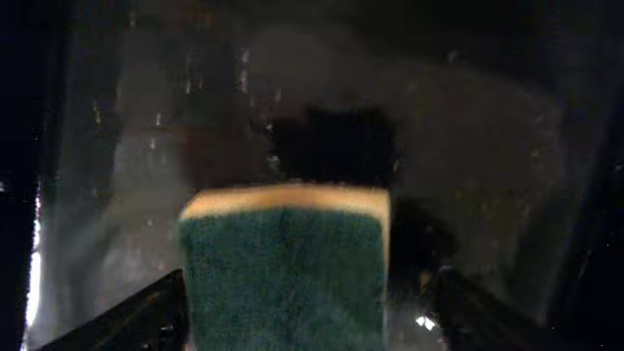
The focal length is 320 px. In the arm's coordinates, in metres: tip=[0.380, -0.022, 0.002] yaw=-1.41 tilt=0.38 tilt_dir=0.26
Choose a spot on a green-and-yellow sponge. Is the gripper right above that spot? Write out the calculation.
Green-and-yellow sponge: pixel (283, 263)
Where the gripper would land: (311, 288)
Error right in the image ~ -0.006 m
Error up in the image ~ 0.013 m
Image right, in the arm's axes = (cos(yaw), sin(yaw)) = (cos(-1.41), sin(-1.41)) = (0.160, -0.987)
Image up, in the arm's axes = (-sin(yaw), cos(yaw)) = (0.987, 0.160)
Move = error right * image right + error up * image up = -0.006 * (0.160, -0.987) + 0.013 * (0.987, 0.160) = (0.012, 0.008) m
New position = tip + move = (0.380, -0.022) + (0.012, 0.008) = (0.392, -0.014) m
Distance to move = sqrt(0.012**2 + 0.008**2) = 0.014 m
Lined up (within 0.02 m)? 0.014 < 0.02, so yes
